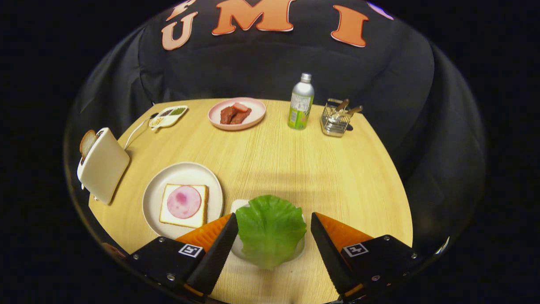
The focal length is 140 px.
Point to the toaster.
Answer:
(102, 163)

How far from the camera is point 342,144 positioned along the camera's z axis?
15.96 inches

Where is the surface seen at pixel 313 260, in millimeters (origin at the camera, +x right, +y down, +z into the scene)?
(77, 225, 180)

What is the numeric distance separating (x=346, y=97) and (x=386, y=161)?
39.9cm

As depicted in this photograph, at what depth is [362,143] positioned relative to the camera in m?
0.414

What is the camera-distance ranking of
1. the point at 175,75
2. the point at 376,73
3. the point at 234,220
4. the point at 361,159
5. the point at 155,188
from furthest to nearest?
1. the point at 175,75
2. the point at 376,73
3. the point at 361,159
4. the point at 155,188
5. the point at 234,220

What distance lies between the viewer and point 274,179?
316 mm

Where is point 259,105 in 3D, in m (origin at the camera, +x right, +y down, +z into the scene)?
(-0.040, -0.207, 0.536)

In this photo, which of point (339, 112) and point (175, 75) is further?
point (175, 75)

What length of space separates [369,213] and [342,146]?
24.0 centimetres

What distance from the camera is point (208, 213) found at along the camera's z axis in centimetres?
23.9

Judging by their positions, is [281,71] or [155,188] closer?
[155,188]

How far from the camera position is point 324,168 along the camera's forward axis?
0.338m

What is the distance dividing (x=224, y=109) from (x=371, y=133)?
57.4 cm

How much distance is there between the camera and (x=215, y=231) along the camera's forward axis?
99mm

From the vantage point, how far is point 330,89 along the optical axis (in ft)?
1.853

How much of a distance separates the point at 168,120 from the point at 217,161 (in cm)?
35.3

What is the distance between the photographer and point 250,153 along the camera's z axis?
373 mm
